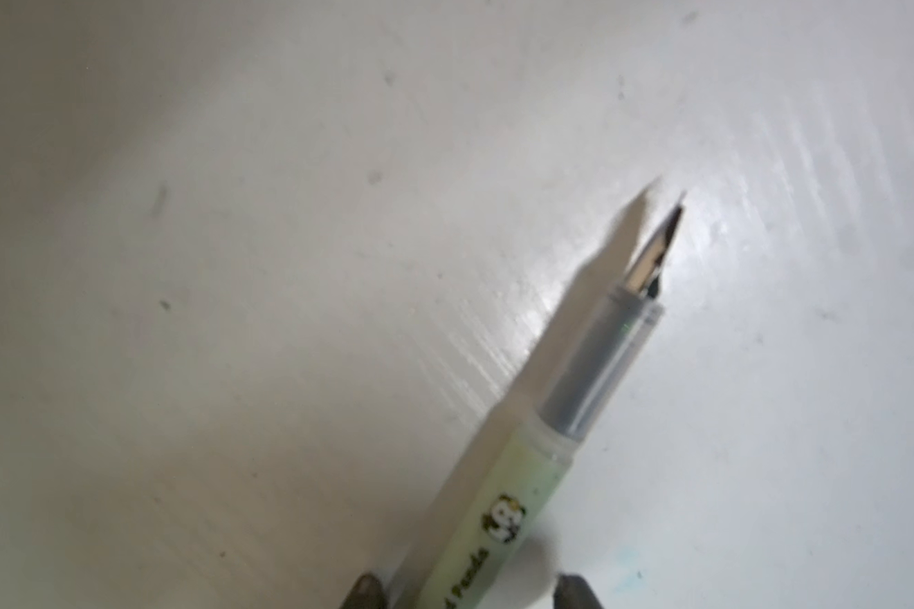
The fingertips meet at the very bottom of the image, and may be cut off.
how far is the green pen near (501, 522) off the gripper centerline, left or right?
right 0.6 centimeters

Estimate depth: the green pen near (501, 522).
8.6 centimeters

